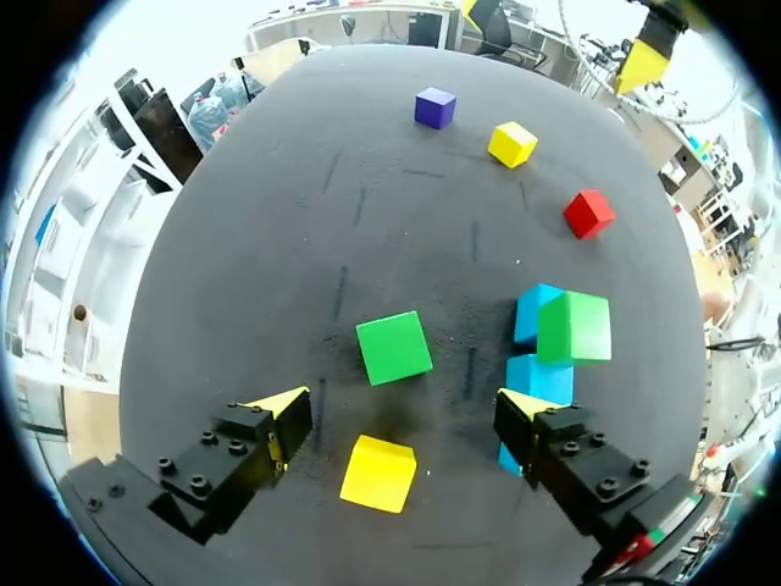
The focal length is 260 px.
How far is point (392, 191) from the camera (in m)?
0.183
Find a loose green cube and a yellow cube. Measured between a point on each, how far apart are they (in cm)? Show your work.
Loose green cube: pixel (394, 347), depth ≈ 11.8 cm
Yellow cube: pixel (378, 473), depth ≈ 9.7 cm
Difference across the image ≈ 5.7 cm
Depth difference = 11.8 − 9.7 = 2.1 cm
Distance = √(difference across the image² + depth difference²) = √(5.7² + 2.1²) = 6.1 cm
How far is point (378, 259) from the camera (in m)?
0.164
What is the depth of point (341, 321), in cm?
15.0
